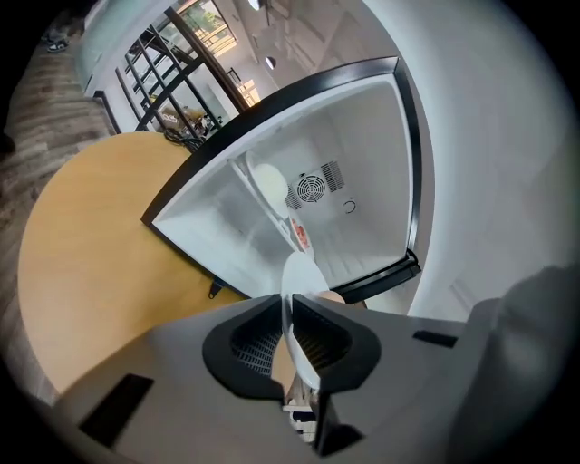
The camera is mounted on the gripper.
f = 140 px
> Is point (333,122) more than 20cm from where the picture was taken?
Yes.
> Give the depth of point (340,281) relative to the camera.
32.5cm.
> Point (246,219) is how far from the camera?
42.9cm.
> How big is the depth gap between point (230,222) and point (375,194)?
12.1cm.
